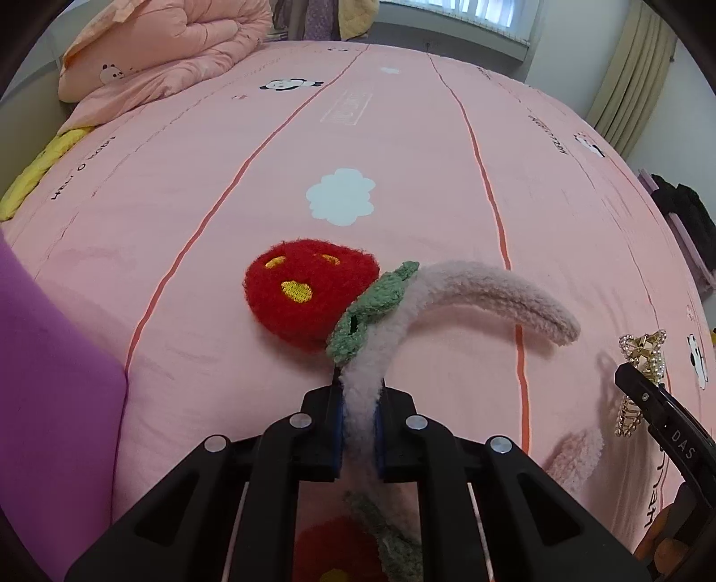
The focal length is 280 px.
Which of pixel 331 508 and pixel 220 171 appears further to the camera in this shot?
pixel 220 171

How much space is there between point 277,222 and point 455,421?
180mm

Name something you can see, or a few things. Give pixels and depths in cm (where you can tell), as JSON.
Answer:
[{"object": "red strawberry", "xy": [308, 295], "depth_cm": 11.1}, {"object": "bed sheet", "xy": [402, 134], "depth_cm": 29.1}, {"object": "headband", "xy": [452, 295], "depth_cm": 12.8}, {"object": "purple box", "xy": [53, 380]}]

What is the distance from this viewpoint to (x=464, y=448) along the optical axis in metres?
0.069

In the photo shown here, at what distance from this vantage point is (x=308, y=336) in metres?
0.112

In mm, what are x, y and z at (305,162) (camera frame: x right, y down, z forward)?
(-52, -134, 242)

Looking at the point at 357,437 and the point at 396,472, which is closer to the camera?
the point at 396,472

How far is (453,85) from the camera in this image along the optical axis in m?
0.490

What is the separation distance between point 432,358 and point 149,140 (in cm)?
49.8

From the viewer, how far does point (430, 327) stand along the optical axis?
0.160m

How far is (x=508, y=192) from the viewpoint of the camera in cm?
24.9

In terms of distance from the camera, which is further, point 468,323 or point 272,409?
point 468,323

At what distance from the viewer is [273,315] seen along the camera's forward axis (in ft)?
0.371

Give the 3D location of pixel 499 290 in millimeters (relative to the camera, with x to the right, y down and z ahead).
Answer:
(74, -5, 131)

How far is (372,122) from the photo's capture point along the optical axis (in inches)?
11.94

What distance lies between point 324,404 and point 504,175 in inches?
12.43

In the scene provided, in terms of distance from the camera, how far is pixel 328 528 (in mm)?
98

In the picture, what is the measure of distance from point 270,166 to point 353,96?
252mm
